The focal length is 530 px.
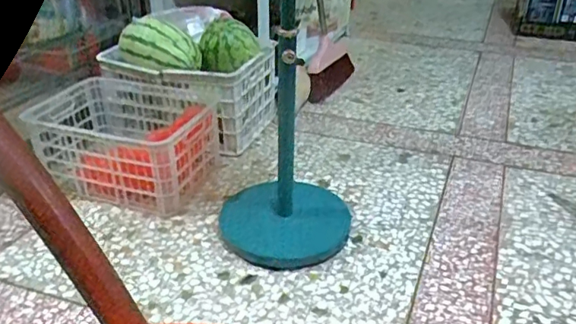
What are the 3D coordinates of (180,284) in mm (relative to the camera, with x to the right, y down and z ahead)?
(-238, 270, 1180)

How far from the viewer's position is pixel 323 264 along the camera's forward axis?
1228 millimetres

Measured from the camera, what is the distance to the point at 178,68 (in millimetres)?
1593

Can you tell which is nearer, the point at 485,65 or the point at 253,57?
the point at 253,57

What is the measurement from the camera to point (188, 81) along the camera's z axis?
5.240 ft

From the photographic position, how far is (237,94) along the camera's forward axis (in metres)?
1.645

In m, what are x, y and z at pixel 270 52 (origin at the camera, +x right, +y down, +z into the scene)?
(-0.055, -0.352, 1.727)

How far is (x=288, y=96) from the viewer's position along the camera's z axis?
1.169m

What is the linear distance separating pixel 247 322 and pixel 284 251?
218 mm

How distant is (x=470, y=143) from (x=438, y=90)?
52.0cm

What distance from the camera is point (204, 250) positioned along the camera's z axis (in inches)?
50.54

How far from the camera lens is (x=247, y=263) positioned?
122.2 cm

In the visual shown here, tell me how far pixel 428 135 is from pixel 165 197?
926 mm

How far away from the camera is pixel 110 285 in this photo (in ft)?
1.687

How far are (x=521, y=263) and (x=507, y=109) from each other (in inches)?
39.45

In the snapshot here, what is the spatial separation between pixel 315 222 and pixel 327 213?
54 mm

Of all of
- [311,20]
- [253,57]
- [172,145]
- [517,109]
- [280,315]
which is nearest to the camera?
[280,315]

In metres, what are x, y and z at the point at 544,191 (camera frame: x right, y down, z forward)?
(0.734, 0.084, 1.529)

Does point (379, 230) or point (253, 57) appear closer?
point (379, 230)

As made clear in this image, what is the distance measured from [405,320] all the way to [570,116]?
131.9cm

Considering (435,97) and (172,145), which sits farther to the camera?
(435,97)

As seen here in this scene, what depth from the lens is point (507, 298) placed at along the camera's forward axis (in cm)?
114.7

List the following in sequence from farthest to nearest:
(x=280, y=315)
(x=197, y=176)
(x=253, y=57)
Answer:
(x=253, y=57) → (x=197, y=176) → (x=280, y=315)
